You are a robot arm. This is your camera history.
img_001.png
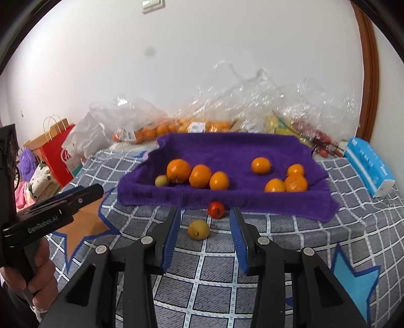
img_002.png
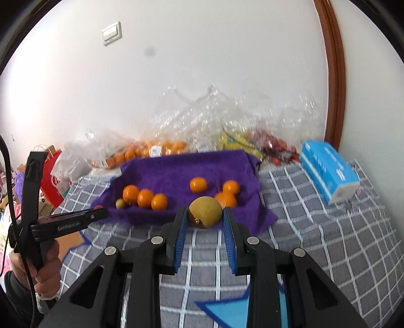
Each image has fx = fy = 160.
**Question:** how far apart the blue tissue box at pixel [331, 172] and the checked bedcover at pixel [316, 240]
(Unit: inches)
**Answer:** 5.5 in

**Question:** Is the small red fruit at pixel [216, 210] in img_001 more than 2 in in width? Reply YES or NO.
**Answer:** NO

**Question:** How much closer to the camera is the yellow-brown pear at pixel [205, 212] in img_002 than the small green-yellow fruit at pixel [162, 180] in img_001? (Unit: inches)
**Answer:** 6.0 in

